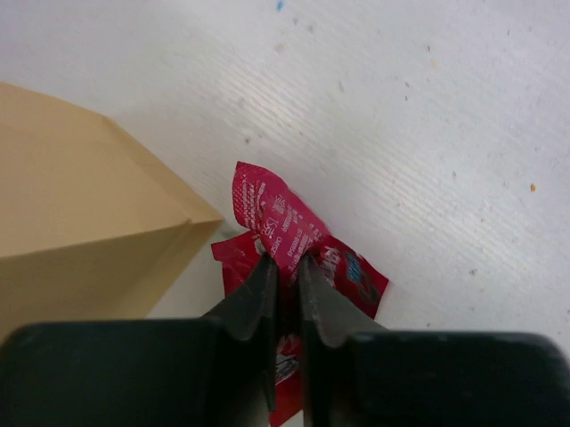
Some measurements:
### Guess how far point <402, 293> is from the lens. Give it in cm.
16.0

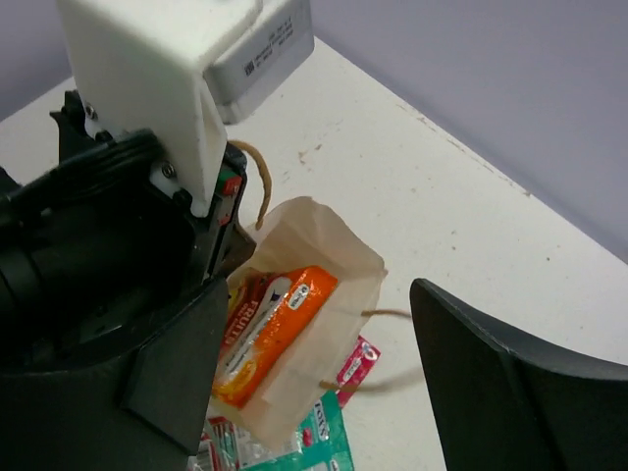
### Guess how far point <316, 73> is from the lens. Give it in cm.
64.1

